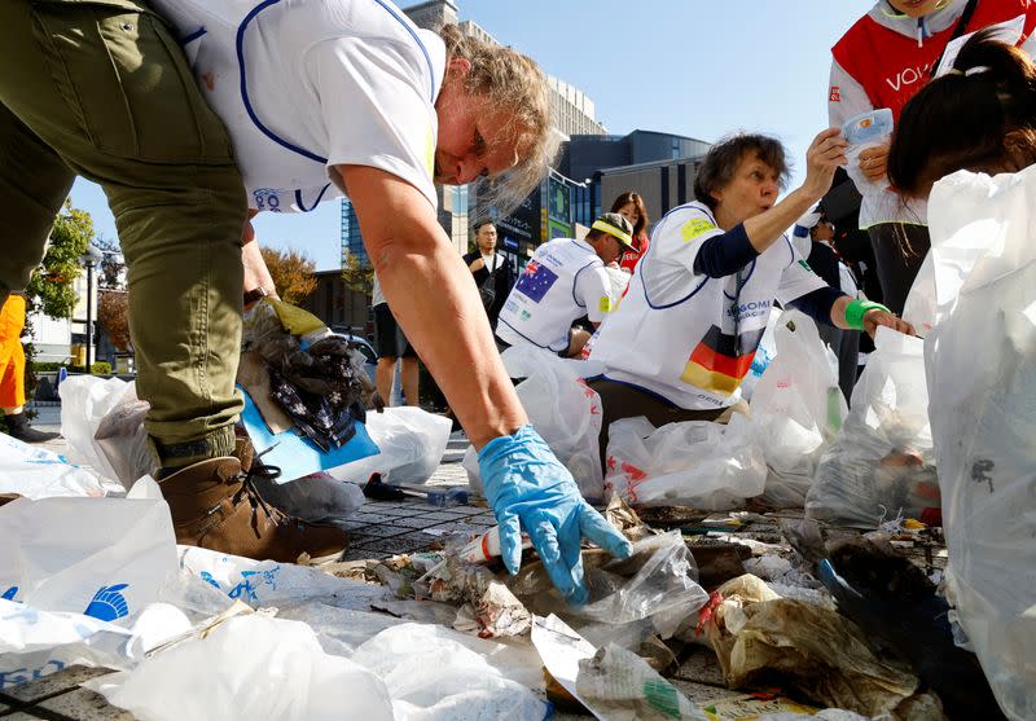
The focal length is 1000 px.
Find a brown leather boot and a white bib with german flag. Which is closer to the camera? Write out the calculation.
Brown leather boot: at (241, 517), depth: about 146.8 cm
White bib with german flag: at (694, 313), depth: about 227.0 cm
Comparison: 146.8 < 227.0
Answer: brown leather boot
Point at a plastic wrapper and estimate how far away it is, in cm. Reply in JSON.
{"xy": [799, 651], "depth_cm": 102.7}
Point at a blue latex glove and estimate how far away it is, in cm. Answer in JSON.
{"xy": [543, 510], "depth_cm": 122.5}
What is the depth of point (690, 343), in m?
2.27
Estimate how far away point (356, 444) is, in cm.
174.5
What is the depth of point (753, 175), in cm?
234.1
